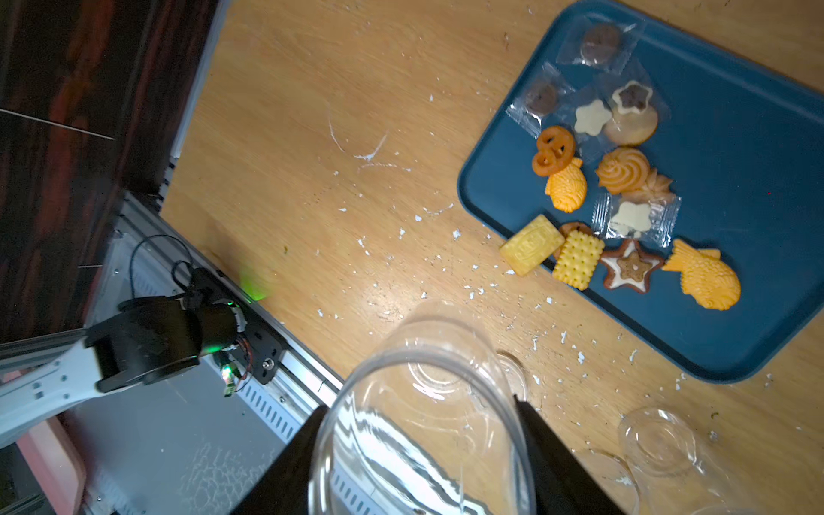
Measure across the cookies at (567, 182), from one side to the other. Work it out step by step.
Actual span ≈ 3.6 cm
Edges: (558, 171), (583, 202)
Span in pixels = √((583 − 558)² + (202 − 171)²) = 40 px
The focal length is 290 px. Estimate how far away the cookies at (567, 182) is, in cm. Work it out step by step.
Distance = focal length × actual span / span in pixels = 290 × 3.6 / 40 = 26.1 cm
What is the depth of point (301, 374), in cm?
40.3
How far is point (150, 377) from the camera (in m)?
0.305
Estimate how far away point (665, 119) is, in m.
0.262
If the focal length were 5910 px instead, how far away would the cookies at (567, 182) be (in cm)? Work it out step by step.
Distance = focal length × actual span / span in pixels = 5910 × 3.6 / 40 = 531.9 cm
